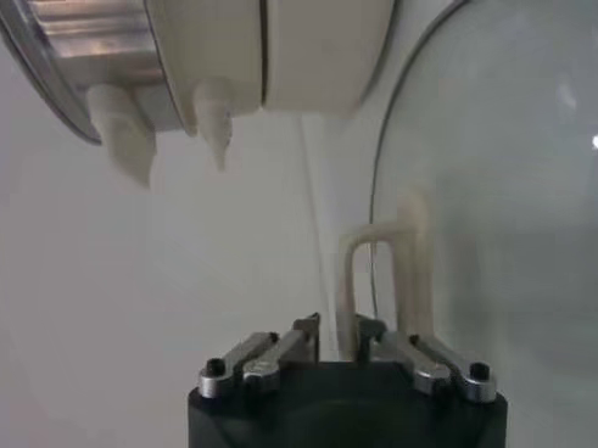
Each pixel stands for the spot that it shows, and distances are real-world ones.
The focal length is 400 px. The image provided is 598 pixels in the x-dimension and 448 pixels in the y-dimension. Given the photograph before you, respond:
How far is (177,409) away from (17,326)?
247mm

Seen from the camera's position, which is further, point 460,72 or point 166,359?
point 166,359

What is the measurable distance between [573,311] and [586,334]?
1.0 centimetres

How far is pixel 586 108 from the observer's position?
0.467 feet

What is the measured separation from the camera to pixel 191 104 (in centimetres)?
26.5

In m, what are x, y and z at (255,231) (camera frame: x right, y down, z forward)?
(-0.065, 0.012, 0.609)

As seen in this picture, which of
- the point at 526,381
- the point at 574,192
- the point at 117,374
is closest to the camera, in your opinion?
the point at 574,192

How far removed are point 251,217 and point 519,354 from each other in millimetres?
456

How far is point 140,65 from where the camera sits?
0.236 m

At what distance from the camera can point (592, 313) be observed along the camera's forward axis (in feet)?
0.499

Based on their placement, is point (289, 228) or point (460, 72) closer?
point (460, 72)

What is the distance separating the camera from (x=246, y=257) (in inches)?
23.88

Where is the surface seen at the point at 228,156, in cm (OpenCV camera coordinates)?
(-10.5, -10.1, 60.8)

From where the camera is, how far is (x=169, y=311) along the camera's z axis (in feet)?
1.943

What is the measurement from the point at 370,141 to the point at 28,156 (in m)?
0.490

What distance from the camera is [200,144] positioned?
60.4 centimetres

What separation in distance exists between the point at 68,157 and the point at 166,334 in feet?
0.935

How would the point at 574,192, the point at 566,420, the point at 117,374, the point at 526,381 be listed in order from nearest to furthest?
the point at 574,192
the point at 566,420
the point at 526,381
the point at 117,374

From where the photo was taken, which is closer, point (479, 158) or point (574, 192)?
point (574, 192)

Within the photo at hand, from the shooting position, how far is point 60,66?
0.228 metres

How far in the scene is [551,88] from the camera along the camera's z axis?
157 mm

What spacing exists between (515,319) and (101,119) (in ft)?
0.871

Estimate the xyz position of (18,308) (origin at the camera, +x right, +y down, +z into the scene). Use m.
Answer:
(-0.385, 0.117, 0.569)
